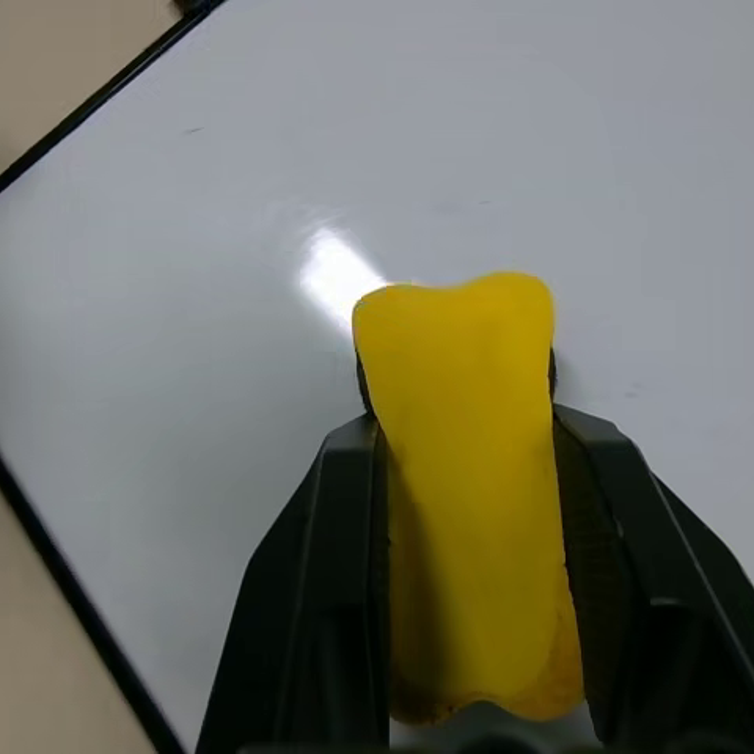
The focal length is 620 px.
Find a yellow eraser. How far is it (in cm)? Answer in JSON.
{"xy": [468, 501], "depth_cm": 8.7}
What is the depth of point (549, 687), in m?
0.083
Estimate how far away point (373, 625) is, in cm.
6.4
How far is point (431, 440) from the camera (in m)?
0.092
